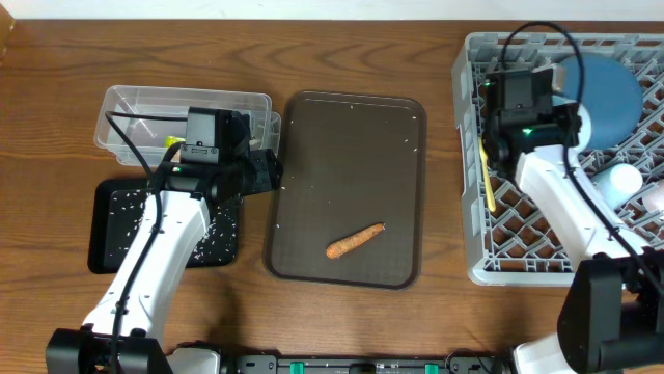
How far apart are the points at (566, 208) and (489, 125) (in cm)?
21.4
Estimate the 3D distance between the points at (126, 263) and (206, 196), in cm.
12.1
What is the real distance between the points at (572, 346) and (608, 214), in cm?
13.9
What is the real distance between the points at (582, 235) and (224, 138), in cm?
44.2
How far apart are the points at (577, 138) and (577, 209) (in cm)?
24.7
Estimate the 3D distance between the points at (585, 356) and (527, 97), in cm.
34.1
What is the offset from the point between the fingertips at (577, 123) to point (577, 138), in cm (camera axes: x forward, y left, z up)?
-8.8, 4.5, -3.5
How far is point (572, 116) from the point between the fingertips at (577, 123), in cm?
10.7
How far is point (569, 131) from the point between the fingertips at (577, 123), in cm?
10.8
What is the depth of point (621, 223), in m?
0.476
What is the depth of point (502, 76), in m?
0.642
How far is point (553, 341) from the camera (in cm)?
56.5
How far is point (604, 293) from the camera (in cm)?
42.8
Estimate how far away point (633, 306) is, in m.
0.470
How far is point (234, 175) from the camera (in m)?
0.674
